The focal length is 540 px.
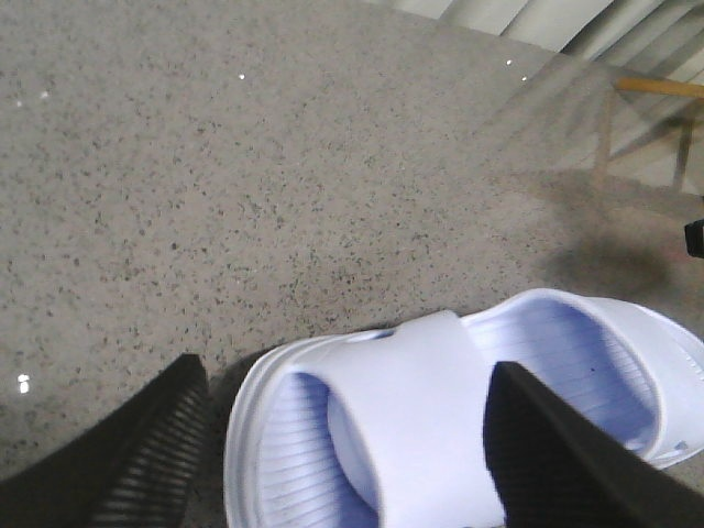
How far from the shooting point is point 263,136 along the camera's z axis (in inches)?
13.11

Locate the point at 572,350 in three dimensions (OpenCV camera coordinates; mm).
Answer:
(119, 59, 297)

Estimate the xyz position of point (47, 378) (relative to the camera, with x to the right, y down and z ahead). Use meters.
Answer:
(-0.110, 0.049, 0.197)

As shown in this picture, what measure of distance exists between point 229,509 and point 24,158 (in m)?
0.171

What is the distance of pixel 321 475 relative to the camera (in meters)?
0.199

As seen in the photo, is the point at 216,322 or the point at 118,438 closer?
the point at 118,438

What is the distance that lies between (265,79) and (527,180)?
0.897 ft

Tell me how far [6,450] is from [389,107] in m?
0.347

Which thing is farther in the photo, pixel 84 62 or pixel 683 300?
pixel 683 300

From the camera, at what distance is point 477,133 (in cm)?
50.8

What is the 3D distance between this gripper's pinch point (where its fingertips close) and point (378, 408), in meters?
0.097

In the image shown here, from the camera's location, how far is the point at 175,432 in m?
0.086

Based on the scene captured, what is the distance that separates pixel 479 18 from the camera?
637 millimetres

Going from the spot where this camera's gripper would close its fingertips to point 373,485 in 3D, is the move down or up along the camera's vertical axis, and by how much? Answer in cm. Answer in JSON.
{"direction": "down", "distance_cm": 5.6}

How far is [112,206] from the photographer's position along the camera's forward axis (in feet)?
0.817

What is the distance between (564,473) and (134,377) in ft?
0.593

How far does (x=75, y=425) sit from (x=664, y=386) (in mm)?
249

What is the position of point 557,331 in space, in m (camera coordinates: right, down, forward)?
(0.114, 0.050, 0.303)

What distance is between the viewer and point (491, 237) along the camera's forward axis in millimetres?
424

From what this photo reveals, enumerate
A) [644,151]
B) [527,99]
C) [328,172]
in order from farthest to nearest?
[644,151]
[527,99]
[328,172]

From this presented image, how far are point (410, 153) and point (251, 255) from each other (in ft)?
0.617

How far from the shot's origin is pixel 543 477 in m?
0.083

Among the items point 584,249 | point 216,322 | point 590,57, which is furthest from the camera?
point 590,57

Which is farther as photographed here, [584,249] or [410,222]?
[584,249]

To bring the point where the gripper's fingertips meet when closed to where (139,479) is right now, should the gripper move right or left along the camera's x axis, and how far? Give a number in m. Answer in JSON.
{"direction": "left", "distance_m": 0.028}

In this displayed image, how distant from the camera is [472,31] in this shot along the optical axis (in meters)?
0.641

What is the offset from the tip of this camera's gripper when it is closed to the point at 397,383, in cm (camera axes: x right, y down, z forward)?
(1.9, 2.5, 10.6)
